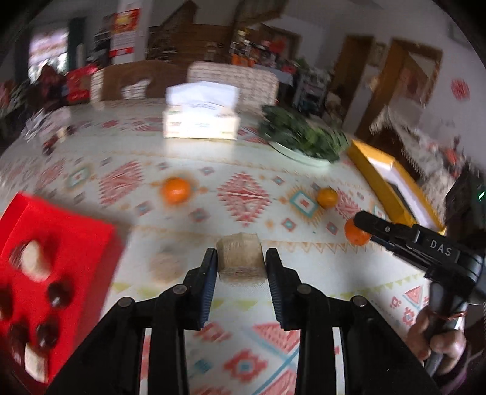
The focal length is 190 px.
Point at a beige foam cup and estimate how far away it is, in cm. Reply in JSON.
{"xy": [240, 261], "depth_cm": 11.1}
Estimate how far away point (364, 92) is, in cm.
196.4
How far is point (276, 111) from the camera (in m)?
0.377
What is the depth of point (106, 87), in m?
0.548
